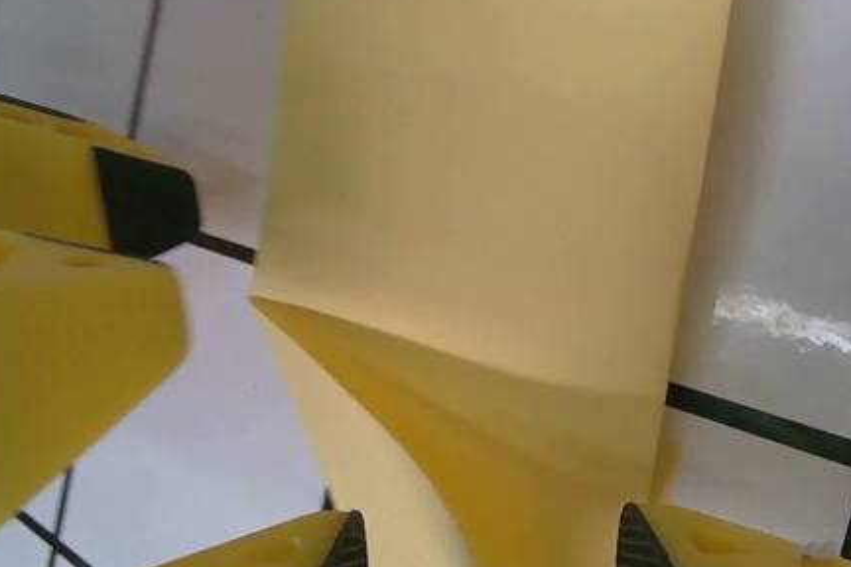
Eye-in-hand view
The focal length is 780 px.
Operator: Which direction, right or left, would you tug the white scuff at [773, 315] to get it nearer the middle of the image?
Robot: Left.
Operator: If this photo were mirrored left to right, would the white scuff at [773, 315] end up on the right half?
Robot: No.
